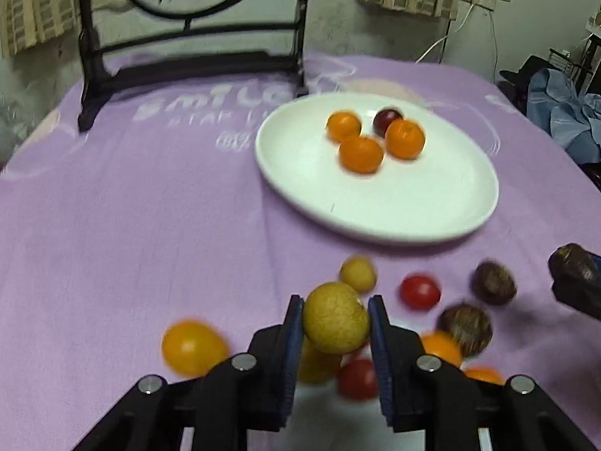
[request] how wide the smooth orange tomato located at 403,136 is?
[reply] 0.044 metres
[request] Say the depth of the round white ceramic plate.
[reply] 0.311 metres
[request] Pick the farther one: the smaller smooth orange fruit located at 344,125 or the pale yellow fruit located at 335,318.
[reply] the smaller smooth orange fruit
